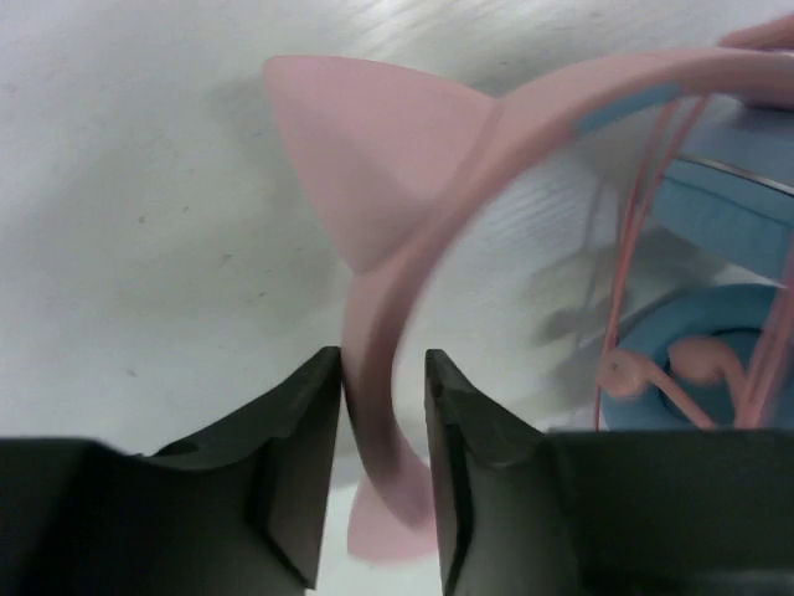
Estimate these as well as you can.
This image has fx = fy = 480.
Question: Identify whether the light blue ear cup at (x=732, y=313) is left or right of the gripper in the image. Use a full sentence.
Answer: Compared with the jaws, the light blue ear cup at (x=732, y=313) is off to the right.

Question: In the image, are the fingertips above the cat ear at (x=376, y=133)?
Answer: Nope.

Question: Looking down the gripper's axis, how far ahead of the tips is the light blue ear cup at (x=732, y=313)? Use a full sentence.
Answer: To be level with the light blue ear cup at (x=732, y=313), the gripper must still advance 2.2 cm.

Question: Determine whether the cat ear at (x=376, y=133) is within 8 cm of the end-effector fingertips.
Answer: Yep

